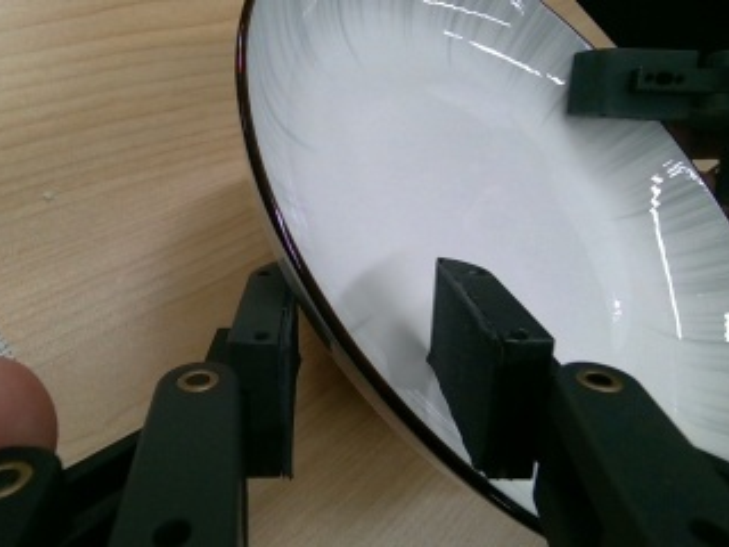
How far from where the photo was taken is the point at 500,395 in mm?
74

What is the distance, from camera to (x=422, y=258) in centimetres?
14.2

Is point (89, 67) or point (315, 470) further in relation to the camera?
point (89, 67)

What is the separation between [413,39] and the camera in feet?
0.561

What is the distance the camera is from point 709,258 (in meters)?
0.192

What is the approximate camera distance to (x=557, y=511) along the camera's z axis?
71mm

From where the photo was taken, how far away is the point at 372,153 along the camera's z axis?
0.482ft

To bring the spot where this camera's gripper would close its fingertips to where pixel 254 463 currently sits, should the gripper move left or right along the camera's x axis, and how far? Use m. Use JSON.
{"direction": "left", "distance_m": 0.017}

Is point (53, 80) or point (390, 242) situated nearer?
point (390, 242)

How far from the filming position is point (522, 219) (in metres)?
0.178

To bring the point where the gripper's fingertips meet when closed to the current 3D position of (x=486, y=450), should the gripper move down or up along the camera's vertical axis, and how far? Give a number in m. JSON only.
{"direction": "down", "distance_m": 0.019}

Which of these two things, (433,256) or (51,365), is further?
(433,256)

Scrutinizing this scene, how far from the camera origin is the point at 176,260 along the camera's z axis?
15.0 centimetres

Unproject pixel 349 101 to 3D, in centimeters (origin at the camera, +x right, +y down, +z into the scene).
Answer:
(-0.5, -5.1, 14.6)

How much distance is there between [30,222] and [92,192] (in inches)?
0.78

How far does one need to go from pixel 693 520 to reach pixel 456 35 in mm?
170

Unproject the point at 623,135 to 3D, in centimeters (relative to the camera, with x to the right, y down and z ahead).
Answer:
(9.9, -5.3, 19.9)

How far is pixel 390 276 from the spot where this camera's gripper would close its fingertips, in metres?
0.018

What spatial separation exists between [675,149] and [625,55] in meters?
0.042

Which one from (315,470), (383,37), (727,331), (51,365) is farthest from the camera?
(727,331)

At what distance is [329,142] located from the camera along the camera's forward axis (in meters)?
0.133

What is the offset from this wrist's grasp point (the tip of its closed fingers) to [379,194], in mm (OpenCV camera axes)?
(4, -30, 27)

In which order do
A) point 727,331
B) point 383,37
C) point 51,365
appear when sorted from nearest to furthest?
1. point 51,365
2. point 383,37
3. point 727,331

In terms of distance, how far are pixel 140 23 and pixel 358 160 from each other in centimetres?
11.6

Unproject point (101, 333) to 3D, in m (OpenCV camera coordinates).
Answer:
(-0.072, 0.017, 0.130)

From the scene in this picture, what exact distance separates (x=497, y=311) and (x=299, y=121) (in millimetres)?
72

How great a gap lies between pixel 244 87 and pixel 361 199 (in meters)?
0.052
